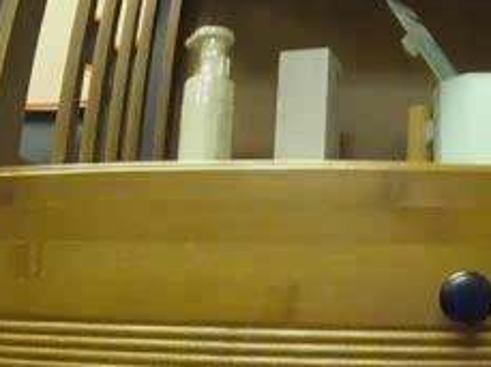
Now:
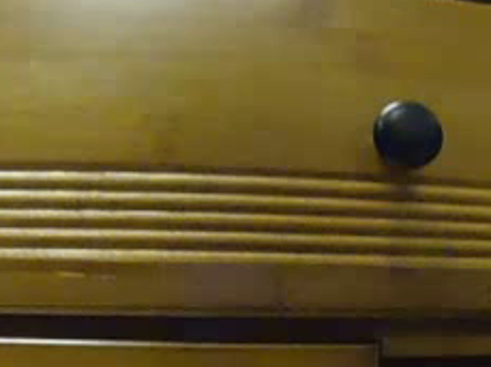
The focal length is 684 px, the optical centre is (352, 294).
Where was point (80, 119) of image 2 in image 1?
[225, 288]
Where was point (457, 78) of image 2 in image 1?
out of view
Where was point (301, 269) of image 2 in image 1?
out of view
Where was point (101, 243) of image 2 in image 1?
out of view
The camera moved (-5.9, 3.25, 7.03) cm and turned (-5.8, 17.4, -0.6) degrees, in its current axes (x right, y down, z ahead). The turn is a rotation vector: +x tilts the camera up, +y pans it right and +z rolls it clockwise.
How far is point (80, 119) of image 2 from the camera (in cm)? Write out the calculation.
Same point in image 1: (225, 288)
Lens distortion: too large to triangulate
Depth ≈ 21.2 cm
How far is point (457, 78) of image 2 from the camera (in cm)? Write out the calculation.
Same point in image 1: out of view, so can't triangulate
Depth ≈ 24.8 cm
